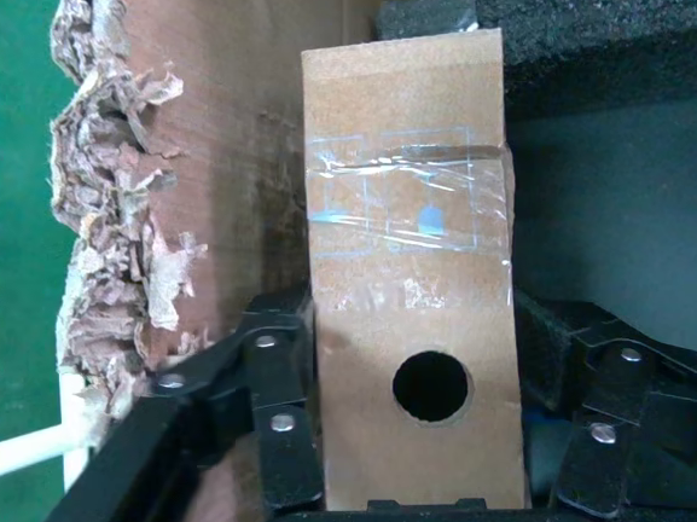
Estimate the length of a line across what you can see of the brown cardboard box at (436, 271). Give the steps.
True size ≈ 5.2 cm
Opposite edges: (311, 278), (509, 268)
Size in pixels = √((509 − 311)² + (278 − 268)²) = 198 px
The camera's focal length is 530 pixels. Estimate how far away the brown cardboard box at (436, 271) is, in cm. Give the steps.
Depth = focal length × true size ÷ size in pixels = 530 × 5.2 ÷ 198 = 13.9 cm
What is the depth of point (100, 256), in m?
0.12
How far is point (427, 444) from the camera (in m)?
0.14
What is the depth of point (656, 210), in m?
0.30
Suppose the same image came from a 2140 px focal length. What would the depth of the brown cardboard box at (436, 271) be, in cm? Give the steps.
Depth = focal length × true size ÷ size in pixels = 2140 × 5.2 ÷ 198 = 56.2 cm
